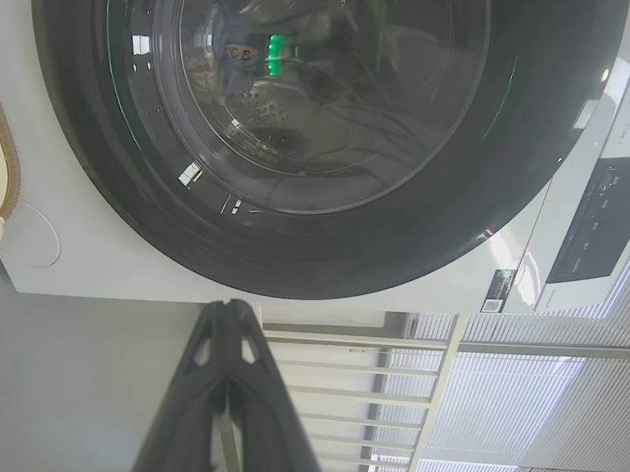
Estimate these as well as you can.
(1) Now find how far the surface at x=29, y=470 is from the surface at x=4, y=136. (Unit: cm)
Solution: about 53.4 centimetres
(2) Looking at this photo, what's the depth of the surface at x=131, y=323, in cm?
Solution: about 93.6 centimetres
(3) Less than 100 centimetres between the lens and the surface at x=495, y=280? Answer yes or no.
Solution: yes
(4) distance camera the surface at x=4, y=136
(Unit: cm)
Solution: about 36.0 centimetres
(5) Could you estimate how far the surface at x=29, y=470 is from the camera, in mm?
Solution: about 540 millimetres
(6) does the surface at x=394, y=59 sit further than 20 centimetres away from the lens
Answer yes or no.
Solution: yes
